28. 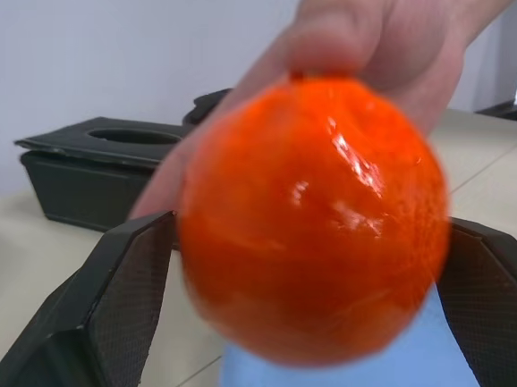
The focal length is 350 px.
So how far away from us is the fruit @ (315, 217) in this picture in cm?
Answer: 6.8 cm.
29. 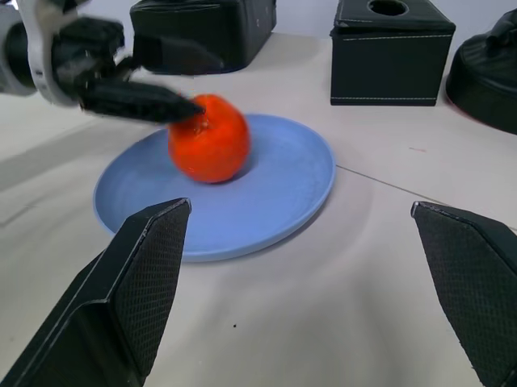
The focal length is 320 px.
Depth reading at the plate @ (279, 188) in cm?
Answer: 26.8 cm.
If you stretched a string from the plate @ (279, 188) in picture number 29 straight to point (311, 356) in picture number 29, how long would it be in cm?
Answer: 13.6 cm.
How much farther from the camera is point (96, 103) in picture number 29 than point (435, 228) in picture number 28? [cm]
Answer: 15.0 cm.
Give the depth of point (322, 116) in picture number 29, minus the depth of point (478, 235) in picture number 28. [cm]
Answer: 29.7 cm.
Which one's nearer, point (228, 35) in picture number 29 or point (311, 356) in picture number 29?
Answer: Point (311, 356) in picture number 29.
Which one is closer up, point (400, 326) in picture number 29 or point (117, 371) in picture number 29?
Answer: Point (117, 371) in picture number 29.
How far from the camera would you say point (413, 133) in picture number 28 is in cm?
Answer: 8.0 cm.
